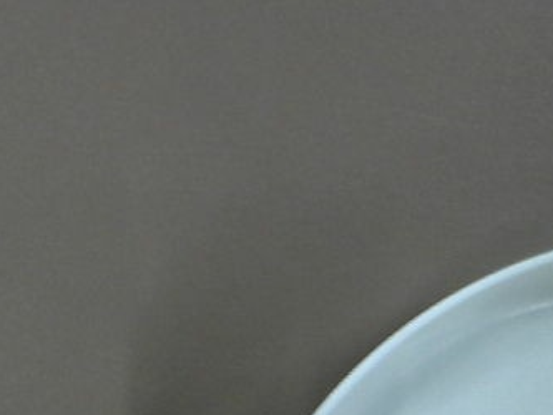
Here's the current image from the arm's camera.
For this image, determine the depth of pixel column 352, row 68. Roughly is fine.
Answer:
From the viewpoint of this photo, pixel column 352, row 68 is 17 centimetres away.
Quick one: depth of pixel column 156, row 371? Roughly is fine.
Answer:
In camera coordinates, pixel column 156, row 371 has a depth of 16 centimetres.
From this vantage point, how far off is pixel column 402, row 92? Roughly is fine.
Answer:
Pixel column 402, row 92 appears at a camera distance of 17 centimetres.
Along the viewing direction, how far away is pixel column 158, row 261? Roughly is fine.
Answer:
The range from the camera to pixel column 158, row 261 is 16 centimetres.
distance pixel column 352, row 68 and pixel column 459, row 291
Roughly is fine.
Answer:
Taking depth into account, pixel column 352, row 68 and pixel column 459, row 291 are 5 centimetres apart.
